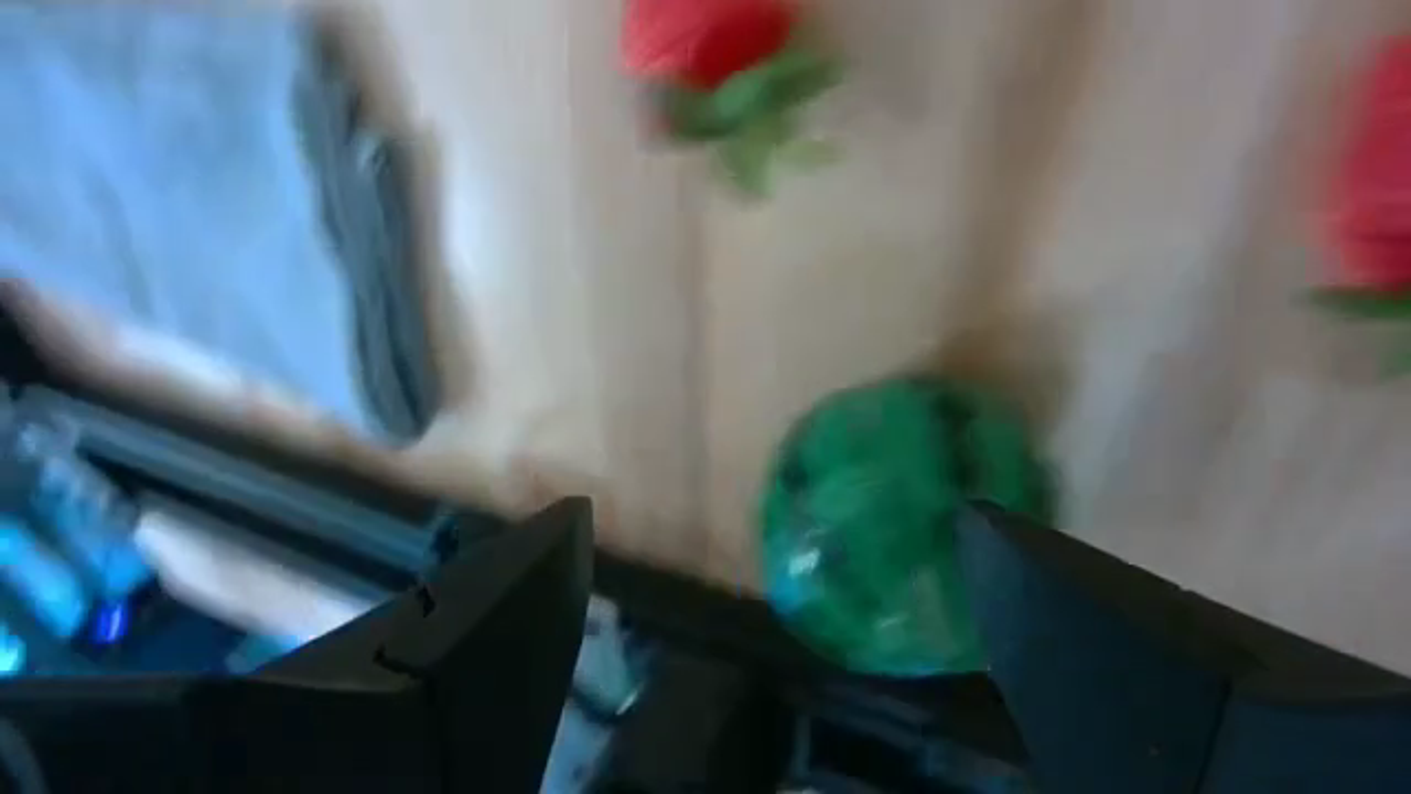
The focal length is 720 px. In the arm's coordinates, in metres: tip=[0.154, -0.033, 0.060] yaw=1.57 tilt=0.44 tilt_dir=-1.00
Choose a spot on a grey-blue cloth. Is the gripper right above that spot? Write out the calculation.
Grey-blue cloth: at (203, 212)
Spot straight below the gripper: (869, 330)
Error right in the picture: about -0.208 m
Error up in the picture: about 0.006 m
Picture right, in the arm's axes = (cos(yaw), sin(yaw)) = (cos(1.57), sin(1.57)) = (0.001, 1.000)
Picture up, in the arm's axes = (-sin(yaw), cos(yaw)) = (-1.000, 0.001)
Move = error right * picture right + error up * picture up = -0.208 * (0.001, 1.000) + 0.006 * (-1.000, 0.001) = (-0.006, -0.208) m
Target = tip + move = (0.154, -0.033) + (-0.006, -0.208) = (0.148, -0.241) m
Distance to move = sqrt((-0.006)^2 + (-0.208)^2) = 0.208 m
Lined up (within 0.02 m)? 0.208 >= 0.02, so no
